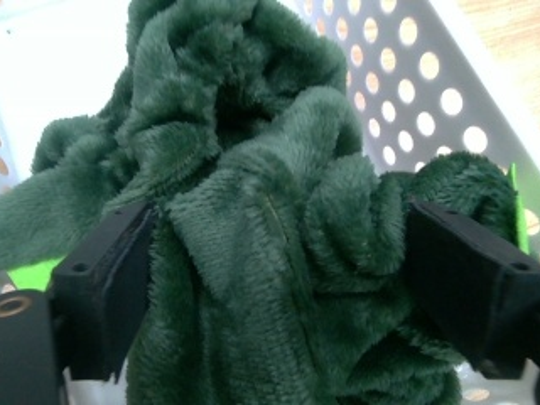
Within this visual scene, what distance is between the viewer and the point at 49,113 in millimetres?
165

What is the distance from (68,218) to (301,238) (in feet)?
0.235

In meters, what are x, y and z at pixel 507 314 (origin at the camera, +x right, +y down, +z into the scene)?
(0.041, 0.019, 0.066)

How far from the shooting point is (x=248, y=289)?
0.075m

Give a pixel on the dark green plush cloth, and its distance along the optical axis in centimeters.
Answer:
[248,193], 8.0 centimeters

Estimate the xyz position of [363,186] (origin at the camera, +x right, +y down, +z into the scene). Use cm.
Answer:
(2.1, -0.4, 8.6)

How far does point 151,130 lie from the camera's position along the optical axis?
9.6 cm

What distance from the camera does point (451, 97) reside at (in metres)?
0.120

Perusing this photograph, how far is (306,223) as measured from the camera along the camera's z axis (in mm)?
82

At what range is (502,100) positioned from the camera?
0.107 m

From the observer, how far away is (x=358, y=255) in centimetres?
8.2

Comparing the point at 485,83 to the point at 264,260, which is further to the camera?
the point at 485,83

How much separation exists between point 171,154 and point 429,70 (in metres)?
0.089

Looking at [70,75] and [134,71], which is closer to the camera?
[134,71]

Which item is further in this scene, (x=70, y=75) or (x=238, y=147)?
(x=70, y=75)

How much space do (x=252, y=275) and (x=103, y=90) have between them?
0.141 metres

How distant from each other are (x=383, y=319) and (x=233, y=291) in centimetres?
3.9

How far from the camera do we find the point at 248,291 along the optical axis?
0.246 ft
